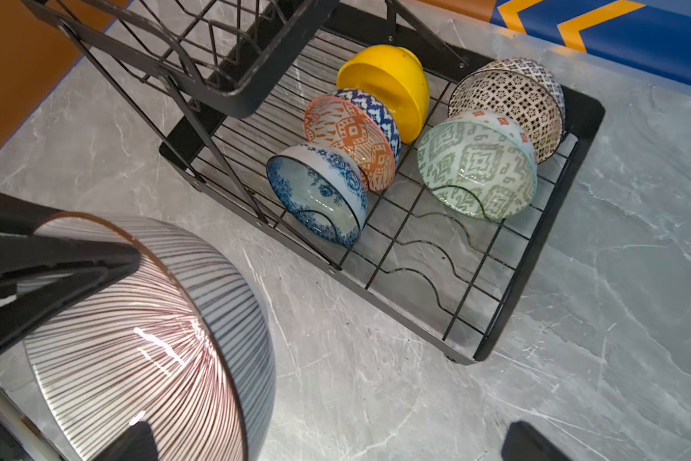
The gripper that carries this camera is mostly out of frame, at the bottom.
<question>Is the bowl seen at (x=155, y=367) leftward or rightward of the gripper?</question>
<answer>Left</answer>
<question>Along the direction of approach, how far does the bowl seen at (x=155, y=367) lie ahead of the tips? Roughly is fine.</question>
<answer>Approximately 7 cm</answer>
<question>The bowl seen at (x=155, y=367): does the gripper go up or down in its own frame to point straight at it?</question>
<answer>Down</answer>
